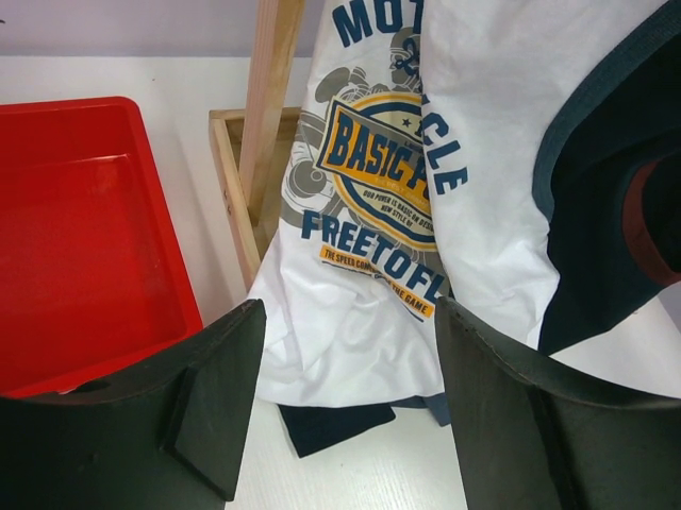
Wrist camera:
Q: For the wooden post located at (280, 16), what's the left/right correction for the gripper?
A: left by 45 mm
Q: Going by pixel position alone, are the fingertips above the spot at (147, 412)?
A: yes
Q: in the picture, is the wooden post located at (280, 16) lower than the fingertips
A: no
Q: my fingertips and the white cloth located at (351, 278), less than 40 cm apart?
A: yes
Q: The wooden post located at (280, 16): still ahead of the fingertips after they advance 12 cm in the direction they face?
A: yes
